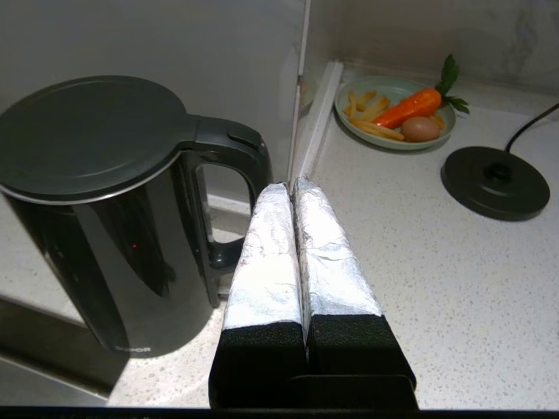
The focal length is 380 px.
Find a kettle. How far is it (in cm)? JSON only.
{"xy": [105, 222], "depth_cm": 22.5}
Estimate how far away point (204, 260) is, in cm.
33.6
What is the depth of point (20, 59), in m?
0.40
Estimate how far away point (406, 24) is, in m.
0.64
